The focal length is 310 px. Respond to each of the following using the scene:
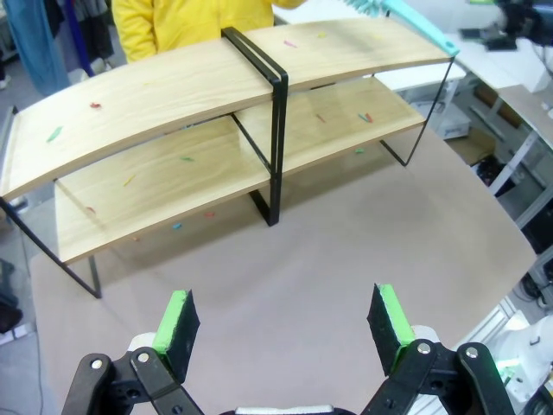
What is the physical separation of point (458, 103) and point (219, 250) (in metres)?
2.828

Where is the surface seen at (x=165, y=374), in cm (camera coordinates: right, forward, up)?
(-3.3, 8.1, -4.8)

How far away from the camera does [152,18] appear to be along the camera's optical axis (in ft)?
2.348

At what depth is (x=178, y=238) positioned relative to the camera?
0.652m

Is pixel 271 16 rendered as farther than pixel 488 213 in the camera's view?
Yes

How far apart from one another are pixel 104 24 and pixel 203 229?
2.417m

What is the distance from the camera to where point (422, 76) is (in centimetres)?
112.0

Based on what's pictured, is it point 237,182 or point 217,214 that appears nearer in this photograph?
point 237,182

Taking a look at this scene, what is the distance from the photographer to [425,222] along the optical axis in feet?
2.299

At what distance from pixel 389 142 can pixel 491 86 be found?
3.529 ft

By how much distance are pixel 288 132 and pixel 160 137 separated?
259 millimetres

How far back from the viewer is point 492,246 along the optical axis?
0.670 m

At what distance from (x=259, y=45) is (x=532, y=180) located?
8.559 feet

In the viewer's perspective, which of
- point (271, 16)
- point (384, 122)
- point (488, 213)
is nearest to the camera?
point (384, 122)

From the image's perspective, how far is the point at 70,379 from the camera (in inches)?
18.27

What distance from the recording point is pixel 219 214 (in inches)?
27.14

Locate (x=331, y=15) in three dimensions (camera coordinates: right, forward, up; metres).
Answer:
(0.278, 1.359, 0.993)

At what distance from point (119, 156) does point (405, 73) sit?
108.1 cm

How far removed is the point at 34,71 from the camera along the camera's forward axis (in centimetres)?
187.6

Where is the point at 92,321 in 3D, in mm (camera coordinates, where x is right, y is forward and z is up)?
(-374, 538, -222)

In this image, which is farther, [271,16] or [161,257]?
[271,16]

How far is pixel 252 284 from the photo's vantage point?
0.604 metres

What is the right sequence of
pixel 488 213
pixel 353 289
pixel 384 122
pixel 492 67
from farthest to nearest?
pixel 492 67 > pixel 488 213 > pixel 384 122 > pixel 353 289
